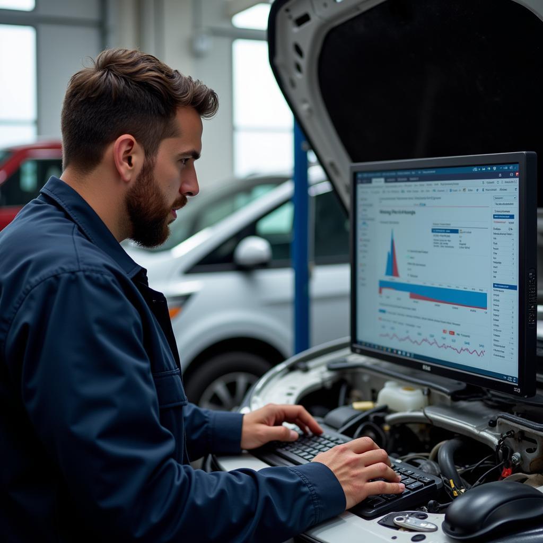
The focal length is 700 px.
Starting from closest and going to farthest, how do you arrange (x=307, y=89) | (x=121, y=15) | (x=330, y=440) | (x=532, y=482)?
(x=532, y=482) → (x=330, y=440) → (x=307, y=89) → (x=121, y=15)

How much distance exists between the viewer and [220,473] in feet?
4.19

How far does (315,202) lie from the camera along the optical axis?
170 inches

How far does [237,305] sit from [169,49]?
287 inches

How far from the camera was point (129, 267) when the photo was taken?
138 cm

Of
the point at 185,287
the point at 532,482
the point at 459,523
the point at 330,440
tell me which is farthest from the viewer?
the point at 185,287

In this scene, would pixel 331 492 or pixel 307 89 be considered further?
pixel 307 89

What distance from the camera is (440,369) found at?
1704 millimetres

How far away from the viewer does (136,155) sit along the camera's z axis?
4.54 feet

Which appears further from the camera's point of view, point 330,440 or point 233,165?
point 233,165

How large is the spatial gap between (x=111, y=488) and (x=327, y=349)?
50.2 inches

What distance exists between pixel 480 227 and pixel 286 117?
34.8ft

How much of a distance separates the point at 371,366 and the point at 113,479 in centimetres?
108

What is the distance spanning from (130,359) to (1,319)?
0.23 meters

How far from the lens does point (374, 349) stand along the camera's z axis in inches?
76.0

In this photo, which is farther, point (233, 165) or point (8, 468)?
point (233, 165)

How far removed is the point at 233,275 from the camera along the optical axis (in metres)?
4.04

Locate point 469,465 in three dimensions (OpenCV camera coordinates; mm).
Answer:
(442, 434, 1568)

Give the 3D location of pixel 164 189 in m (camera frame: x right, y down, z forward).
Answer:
(-0.22, -0.17, 1.44)

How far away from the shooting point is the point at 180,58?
1037cm

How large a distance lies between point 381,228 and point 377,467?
0.71 m

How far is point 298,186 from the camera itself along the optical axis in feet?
11.4

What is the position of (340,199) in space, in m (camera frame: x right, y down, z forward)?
(0.23, -0.24, 2.34)
